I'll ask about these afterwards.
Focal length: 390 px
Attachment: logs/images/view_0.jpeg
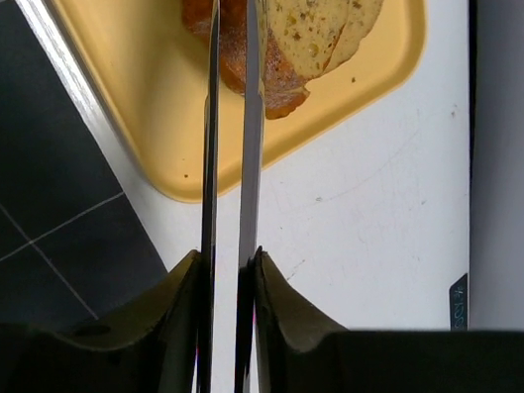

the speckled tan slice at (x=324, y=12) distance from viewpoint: 0.21 meters
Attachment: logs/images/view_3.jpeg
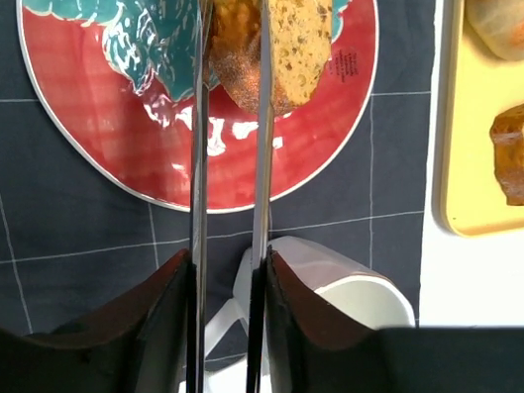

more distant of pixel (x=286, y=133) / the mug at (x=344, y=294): pixel (x=286, y=133)
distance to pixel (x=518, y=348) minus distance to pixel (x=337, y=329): -0.04 meters
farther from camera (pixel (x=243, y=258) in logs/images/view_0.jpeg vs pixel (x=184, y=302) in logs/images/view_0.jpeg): pixel (x=243, y=258) in logs/images/view_0.jpeg
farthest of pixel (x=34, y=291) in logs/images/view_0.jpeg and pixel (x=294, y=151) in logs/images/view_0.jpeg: pixel (x=294, y=151) in logs/images/view_0.jpeg
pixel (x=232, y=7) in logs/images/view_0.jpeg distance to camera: 0.19 meters
